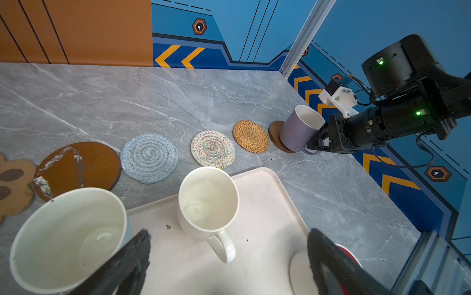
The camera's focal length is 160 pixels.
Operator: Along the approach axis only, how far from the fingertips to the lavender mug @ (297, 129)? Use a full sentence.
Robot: In the gripper's forward direction, the gap from the tips to the lavender mug @ (297, 129) measures 315 mm.
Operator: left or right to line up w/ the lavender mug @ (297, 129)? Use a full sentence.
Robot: The lavender mug @ (297, 129) is positioned to the gripper's right.
